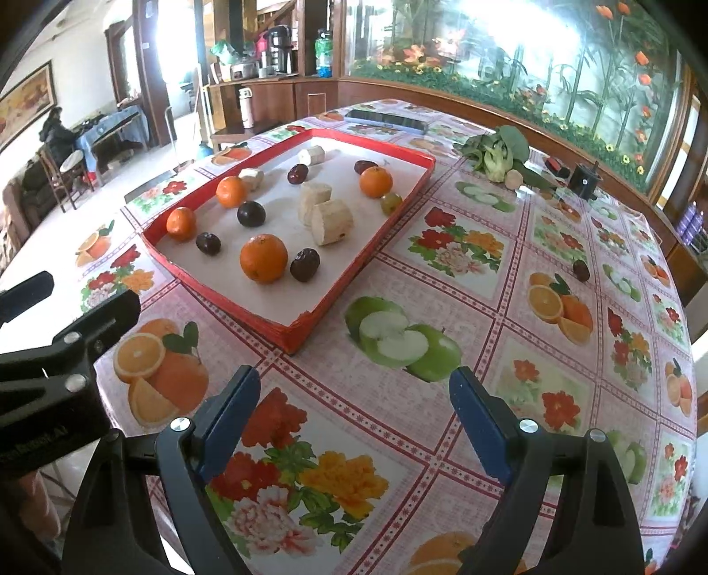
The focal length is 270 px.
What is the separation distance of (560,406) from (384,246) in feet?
0.665

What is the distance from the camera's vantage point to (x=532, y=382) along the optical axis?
160 millimetres

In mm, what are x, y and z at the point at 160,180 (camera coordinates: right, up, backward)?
(-820, 487, -874)

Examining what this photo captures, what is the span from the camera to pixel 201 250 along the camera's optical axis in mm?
215

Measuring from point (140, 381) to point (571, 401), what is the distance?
31.8 centimetres

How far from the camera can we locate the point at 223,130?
1.289m

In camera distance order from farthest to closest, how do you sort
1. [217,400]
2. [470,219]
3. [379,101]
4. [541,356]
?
[379,101] > [470,219] > [541,356] > [217,400]

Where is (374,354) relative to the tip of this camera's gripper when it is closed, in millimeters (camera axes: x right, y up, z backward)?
(13, -3, -45)

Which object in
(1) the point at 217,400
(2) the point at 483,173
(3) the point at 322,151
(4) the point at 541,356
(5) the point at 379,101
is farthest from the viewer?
(5) the point at 379,101

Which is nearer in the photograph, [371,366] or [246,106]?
[371,366]

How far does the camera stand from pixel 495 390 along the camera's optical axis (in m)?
0.157

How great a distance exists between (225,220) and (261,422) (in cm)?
20.1

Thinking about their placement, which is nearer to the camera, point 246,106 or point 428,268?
point 428,268

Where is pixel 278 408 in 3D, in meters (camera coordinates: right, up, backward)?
(-0.044, -0.067, -0.146)

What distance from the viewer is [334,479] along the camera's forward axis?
12.2 cm

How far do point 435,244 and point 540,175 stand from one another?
0.377 m

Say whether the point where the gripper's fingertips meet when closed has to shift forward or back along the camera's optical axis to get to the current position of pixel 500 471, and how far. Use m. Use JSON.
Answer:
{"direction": "back", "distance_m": 0.071}

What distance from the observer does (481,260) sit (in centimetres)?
23.5

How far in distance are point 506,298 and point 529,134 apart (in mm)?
1192

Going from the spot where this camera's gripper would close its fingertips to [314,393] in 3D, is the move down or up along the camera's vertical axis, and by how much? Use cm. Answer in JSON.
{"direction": "down", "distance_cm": 2.3}

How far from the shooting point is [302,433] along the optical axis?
0.138m

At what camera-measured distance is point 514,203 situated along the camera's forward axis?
1.009 feet

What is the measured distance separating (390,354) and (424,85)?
1.396m

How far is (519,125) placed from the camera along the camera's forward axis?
0.876 meters

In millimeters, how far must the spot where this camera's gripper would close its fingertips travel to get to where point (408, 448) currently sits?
60

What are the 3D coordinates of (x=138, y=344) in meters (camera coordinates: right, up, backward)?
(-0.162, -0.038, -0.157)
